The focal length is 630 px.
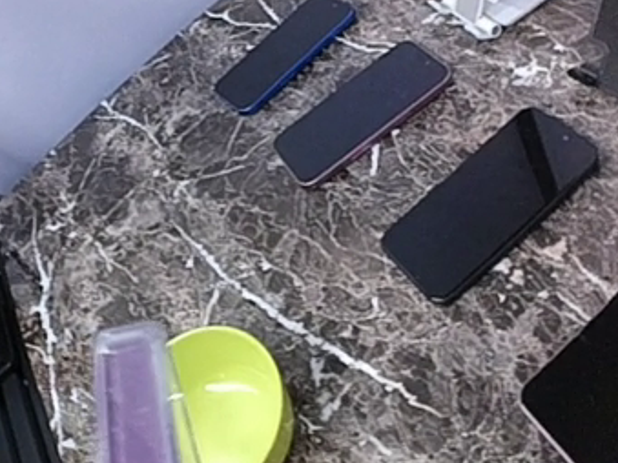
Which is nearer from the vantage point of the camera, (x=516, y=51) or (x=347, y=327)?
(x=347, y=327)

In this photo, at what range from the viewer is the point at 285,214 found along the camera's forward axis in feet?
1.547

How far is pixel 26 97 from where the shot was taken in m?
0.682

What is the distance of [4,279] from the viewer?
1.946ft

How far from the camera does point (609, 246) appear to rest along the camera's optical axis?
0.345 m

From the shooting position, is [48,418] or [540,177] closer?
[540,177]

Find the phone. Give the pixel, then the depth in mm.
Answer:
(487, 210), 386 mm

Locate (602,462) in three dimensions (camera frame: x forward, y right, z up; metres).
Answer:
(0.277, 0.150, -0.112)

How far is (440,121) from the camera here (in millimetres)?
454

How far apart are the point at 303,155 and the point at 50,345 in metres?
0.273

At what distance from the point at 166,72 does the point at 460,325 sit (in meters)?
0.451

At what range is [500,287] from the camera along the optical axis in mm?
364

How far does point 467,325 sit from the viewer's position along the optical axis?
36.1cm

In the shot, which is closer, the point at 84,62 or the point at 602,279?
the point at 602,279

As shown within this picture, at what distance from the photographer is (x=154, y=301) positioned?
481 millimetres

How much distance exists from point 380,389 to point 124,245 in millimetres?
281

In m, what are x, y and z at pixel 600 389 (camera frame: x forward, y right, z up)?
(0.299, 0.155, -0.080)

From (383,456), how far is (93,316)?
28.4cm
